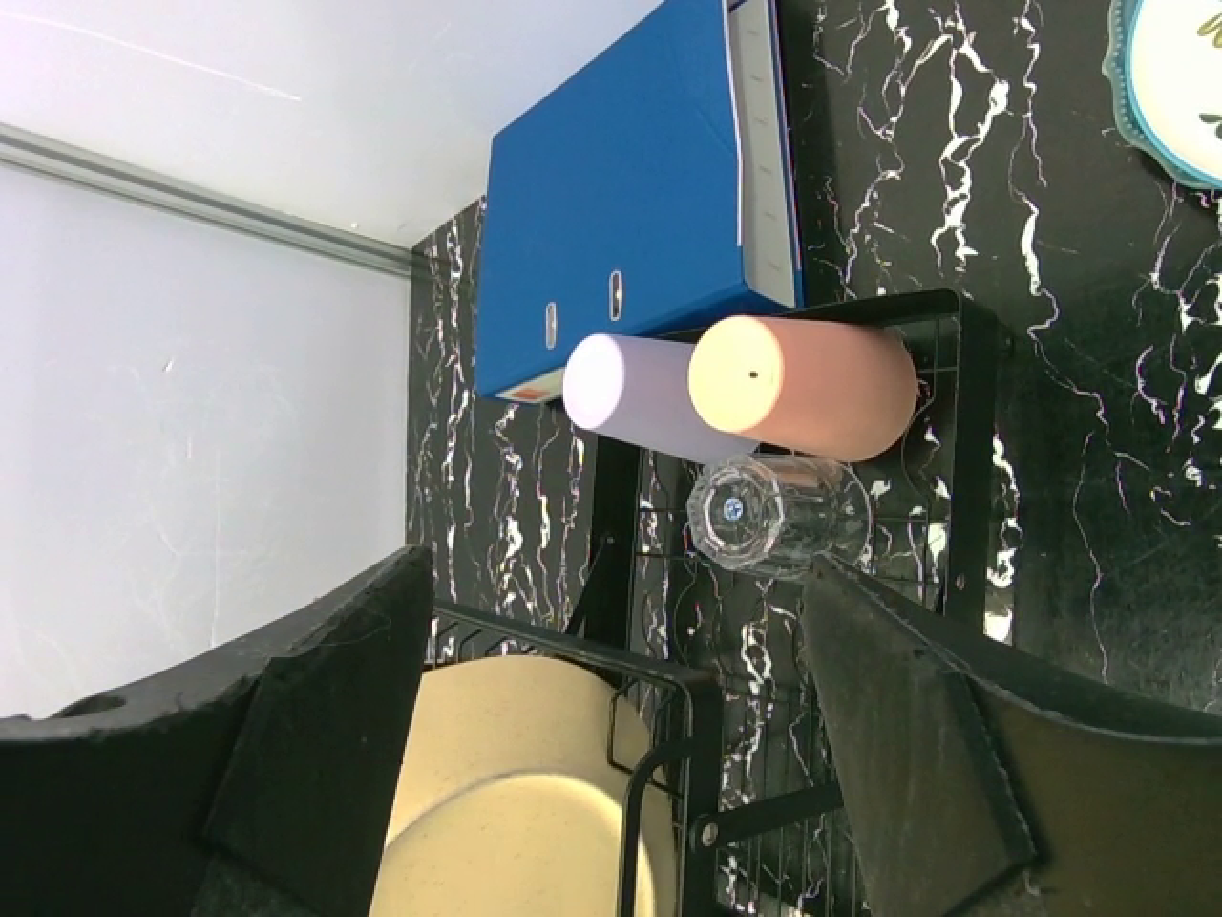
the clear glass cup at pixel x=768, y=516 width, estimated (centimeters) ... 7.1
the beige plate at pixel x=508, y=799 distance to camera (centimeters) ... 22.6
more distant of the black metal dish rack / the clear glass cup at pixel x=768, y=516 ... black metal dish rack
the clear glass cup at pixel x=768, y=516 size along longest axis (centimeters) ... 11.4
